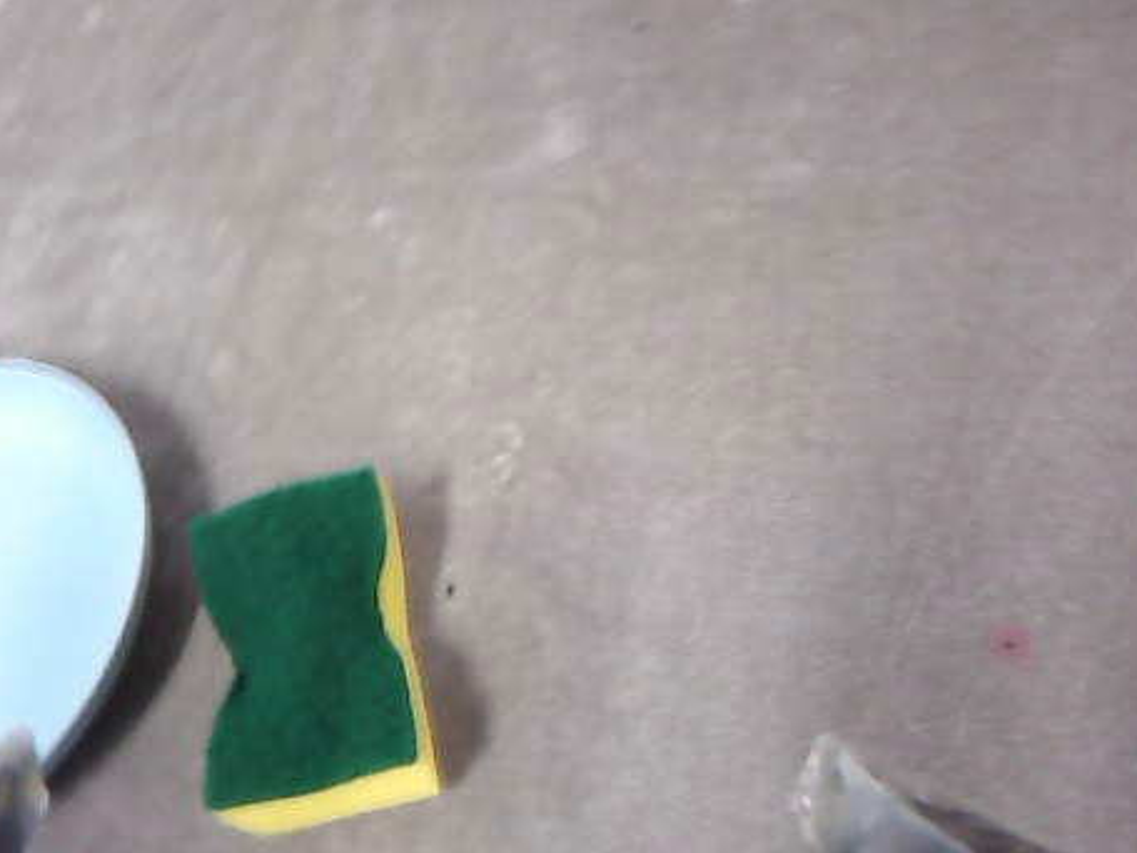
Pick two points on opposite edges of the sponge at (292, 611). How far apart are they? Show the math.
Physical size ≈ 10.3 cm
Edges: (272, 490), (329, 822)
Size in pixels = √((329 − 272)² + (822 − 490)²) = 337 px
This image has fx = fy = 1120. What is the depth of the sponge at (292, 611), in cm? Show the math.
Depth = focal length × physical size ÷ size in pixels = 1120 × 10.3 ÷ 337 = 34.2 cm
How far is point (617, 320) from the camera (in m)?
0.379
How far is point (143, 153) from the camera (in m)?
0.509
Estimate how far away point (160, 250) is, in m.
0.478
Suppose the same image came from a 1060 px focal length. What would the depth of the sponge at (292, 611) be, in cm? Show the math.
Depth = focal length × physical size ÷ size in pixels = 1060 × 10.3 ÷ 337 = 32.4 cm
